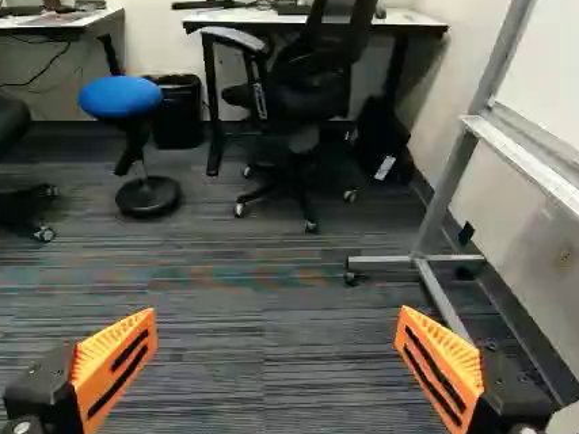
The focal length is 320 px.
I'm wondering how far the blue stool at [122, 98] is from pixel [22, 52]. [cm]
~137 centimetres
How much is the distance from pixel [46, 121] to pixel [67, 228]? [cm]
~124 centimetres
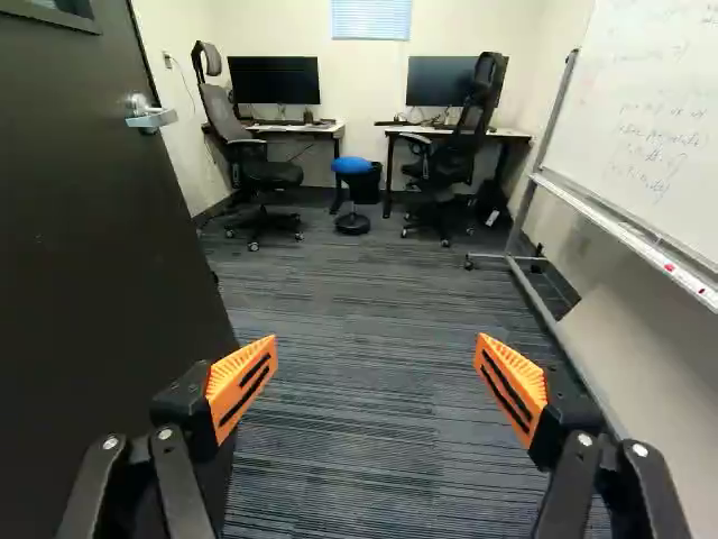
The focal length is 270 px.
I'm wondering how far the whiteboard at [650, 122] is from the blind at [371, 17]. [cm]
~248 centimetres
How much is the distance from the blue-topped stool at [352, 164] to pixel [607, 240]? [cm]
~169 centimetres
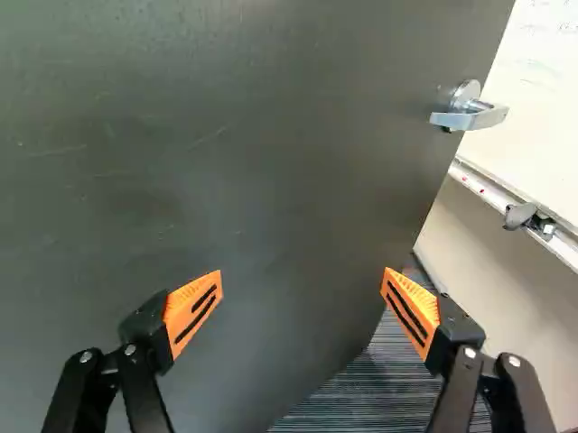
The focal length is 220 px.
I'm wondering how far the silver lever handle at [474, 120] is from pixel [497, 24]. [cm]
~18 centimetres
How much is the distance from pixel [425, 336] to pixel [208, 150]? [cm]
~22 centimetres
